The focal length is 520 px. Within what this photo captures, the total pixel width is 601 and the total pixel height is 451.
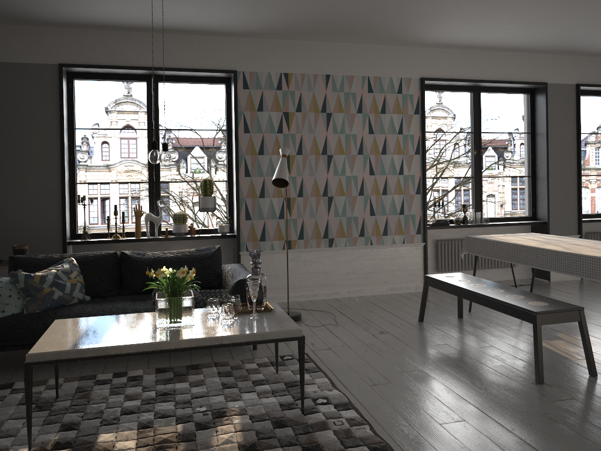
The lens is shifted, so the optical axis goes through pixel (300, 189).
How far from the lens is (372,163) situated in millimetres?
6237

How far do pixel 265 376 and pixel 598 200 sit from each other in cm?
4868

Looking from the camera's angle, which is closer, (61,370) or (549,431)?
(549,431)

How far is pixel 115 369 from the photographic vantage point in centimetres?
381

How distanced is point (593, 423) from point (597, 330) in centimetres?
202

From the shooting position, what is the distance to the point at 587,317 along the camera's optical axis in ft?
16.4

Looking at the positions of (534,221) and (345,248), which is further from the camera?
(534,221)

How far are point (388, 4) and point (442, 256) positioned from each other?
10.9 ft

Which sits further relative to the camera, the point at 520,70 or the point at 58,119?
the point at 520,70

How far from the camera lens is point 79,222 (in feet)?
112

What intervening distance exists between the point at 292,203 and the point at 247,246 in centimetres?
71

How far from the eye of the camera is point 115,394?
10.9 feet

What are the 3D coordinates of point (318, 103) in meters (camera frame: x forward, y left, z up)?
(6.06, -0.22, 1.01)

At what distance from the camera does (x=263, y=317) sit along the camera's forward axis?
10.6ft

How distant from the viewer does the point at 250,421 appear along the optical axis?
2885 mm

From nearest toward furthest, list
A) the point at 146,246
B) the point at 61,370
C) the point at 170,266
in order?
1. the point at 61,370
2. the point at 170,266
3. the point at 146,246

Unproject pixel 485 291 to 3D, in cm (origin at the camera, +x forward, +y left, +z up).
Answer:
(413, -147, -81)

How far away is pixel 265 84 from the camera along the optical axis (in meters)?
5.90

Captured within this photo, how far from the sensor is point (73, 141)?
5564mm

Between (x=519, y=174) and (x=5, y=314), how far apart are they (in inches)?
1730

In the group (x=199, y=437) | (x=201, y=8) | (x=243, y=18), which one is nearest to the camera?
(x=199, y=437)

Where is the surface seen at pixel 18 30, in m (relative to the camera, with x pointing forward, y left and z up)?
(5.25, 2.85, 1.61)

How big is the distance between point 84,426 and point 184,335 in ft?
2.46
